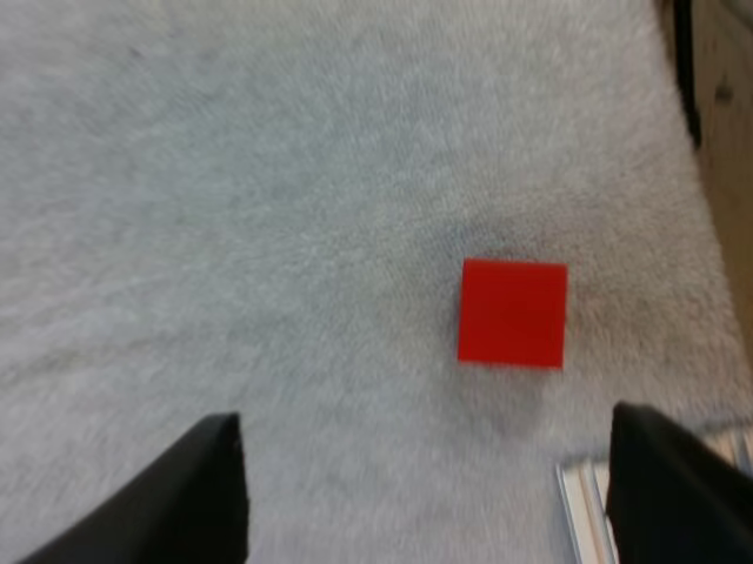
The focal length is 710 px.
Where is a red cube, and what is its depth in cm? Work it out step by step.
Location: (512, 313)
Endpoints: (458, 310), (565, 317)
Span in the image = sqrt((565 - 458)**2 + (317 - 310)**2) = 107 px
True span ~ 4.0 cm
Distance = focal length * true span / span in the image = 710 * 4.0 / 107 = 26.5 cm
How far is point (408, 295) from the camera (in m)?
0.31
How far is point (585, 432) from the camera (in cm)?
30.5
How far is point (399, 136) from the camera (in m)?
0.32
